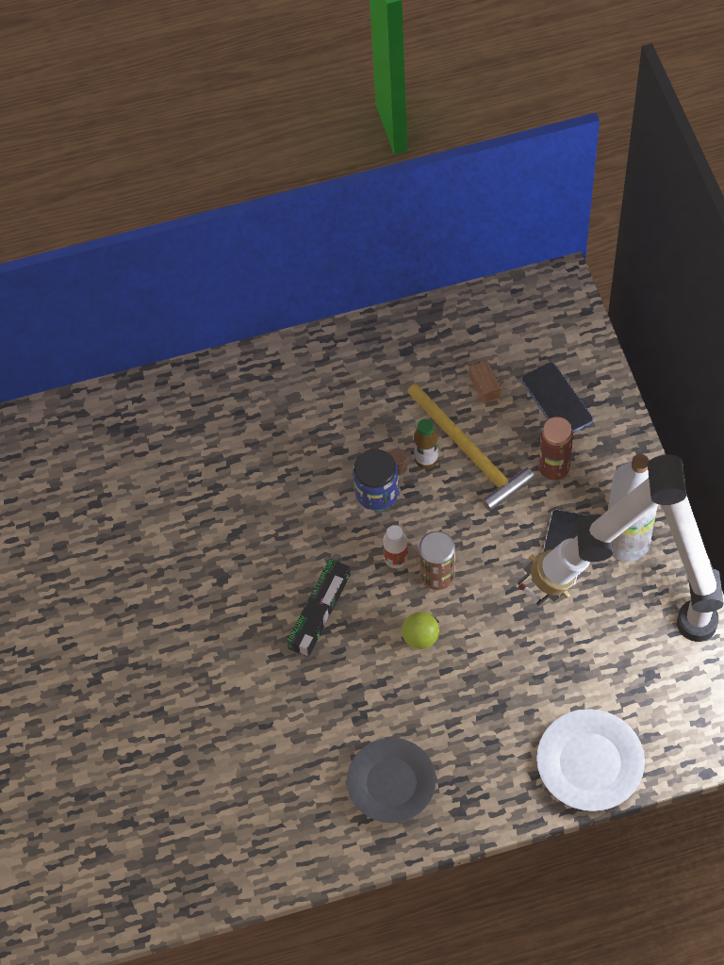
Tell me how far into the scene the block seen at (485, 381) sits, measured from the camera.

3.74 m

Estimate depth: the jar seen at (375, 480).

3.57 m

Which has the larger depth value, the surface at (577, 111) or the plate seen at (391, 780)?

the surface at (577, 111)

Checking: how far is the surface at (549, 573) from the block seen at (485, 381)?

0.61 m

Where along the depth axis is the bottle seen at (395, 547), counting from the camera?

3.52 m

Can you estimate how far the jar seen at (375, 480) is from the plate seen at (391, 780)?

0.57 m

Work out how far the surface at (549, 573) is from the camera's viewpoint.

3.25 m

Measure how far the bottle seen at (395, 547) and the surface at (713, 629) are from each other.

0.60 m

